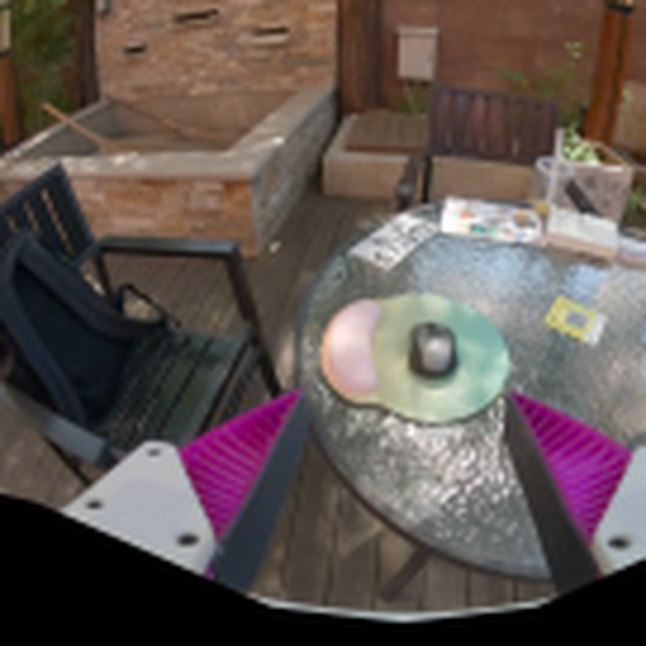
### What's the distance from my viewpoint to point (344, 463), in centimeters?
43 cm

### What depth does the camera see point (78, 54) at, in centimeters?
298 cm

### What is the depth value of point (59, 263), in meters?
0.79 m

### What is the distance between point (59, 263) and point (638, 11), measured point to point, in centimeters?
427 cm

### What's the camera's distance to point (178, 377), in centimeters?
94 cm

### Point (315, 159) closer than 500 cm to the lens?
Yes

